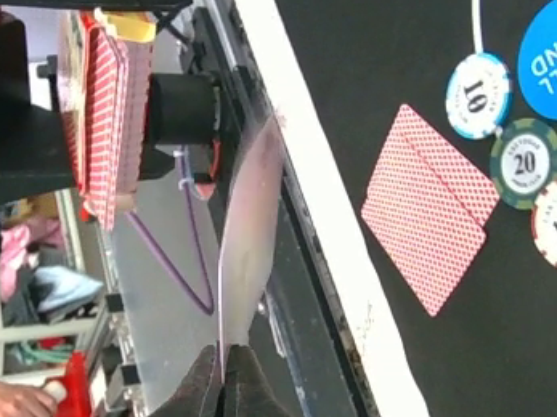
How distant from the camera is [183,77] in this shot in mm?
554

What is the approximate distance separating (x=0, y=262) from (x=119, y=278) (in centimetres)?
136.6

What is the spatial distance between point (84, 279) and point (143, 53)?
2.06 meters

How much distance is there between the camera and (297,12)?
462 millimetres

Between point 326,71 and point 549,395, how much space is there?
0.814 feet

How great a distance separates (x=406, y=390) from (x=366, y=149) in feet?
0.49

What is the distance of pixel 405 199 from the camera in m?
0.36

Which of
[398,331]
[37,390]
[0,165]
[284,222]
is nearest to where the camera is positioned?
[0,165]

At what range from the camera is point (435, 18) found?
340 millimetres

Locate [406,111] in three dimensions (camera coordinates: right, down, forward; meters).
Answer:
(0.072, -0.054, 0.363)

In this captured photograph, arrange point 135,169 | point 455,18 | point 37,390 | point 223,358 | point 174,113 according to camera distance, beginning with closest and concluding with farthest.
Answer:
1. point 223,358
2. point 135,169
3. point 455,18
4. point 174,113
5. point 37,390

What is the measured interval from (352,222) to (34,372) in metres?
2.10

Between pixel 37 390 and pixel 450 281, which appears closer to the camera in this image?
pixel 450 281

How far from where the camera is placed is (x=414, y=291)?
359 mm

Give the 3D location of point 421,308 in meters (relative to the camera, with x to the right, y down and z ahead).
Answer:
(0.081, 0.057, 0.356)

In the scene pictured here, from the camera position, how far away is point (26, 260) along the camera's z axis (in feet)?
7.02

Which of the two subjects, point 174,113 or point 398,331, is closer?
point 398,331

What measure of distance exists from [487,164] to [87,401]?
98.3cm

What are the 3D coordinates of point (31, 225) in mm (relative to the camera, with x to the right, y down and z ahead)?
(-883, 60, 2220)

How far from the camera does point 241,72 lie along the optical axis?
55.2 cm

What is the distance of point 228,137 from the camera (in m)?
0.56

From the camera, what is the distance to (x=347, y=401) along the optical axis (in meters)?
0.43

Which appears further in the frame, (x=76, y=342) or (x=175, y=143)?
(x=76, y=342)
